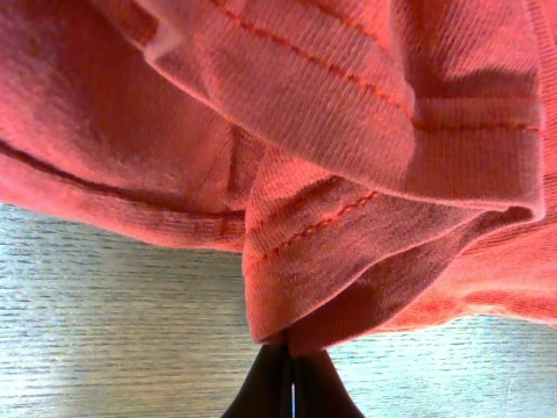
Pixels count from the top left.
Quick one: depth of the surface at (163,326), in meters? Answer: 0.106 meters.
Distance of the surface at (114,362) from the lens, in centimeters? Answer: 11.0 centimeters.
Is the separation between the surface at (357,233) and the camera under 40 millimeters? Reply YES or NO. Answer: NO.
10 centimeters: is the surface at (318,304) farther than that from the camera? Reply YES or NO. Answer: NO.
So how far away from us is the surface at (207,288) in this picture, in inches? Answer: 4.0 inches.
